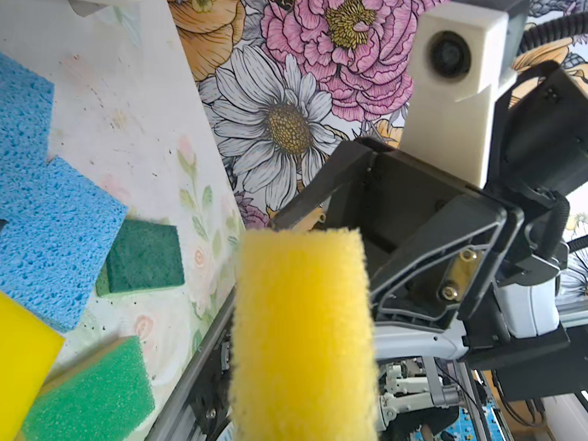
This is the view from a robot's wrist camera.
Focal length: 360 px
Given the surface at [518, 304] and the surface at [335, 399], return the one farther from the camera.
surface at [518, 304]
From the viewpoint of this shot, is the surface at [44, 107] under 20 cm away? Write 1 for yes and 0 for no.
0
Depth estimate for the surface at [284, 115], please. Answer in cm. Number only.
73.5
